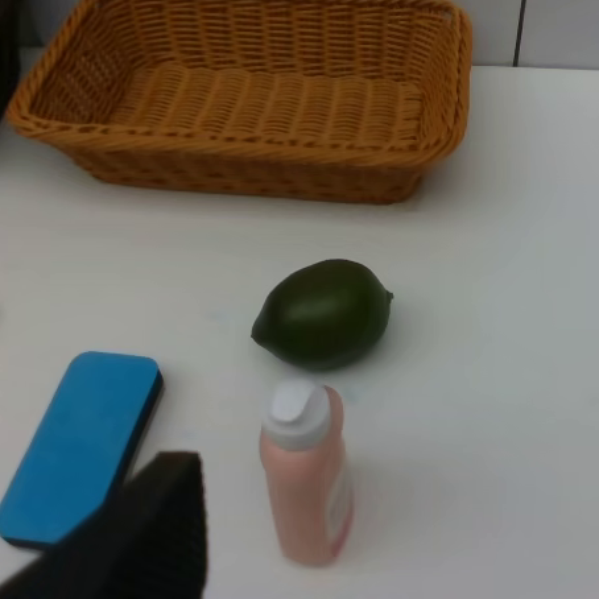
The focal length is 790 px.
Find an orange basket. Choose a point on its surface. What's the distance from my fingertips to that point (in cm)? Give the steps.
Where the fingertips would meet: at (416, 491), depth ≈ 12.0 cm
Orange basket: at (243, 170), depth ≈ 50.5 cm
Forward = object depth - fingertip depth = 50.5 - 12.0 = 38.5 cm
Right of the fingertips ≈ -9.5 cm
Down from the fingertips ≈ -10.5 cm
Straight-line distance = sqrt(forward^2 + right^2 + down^2) = sqrt(38.5^2 + (-9.5)^2 + (-10.5)^2) = 41.0 cm
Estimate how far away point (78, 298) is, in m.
0.48
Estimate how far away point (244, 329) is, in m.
0.47
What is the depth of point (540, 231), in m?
0.52
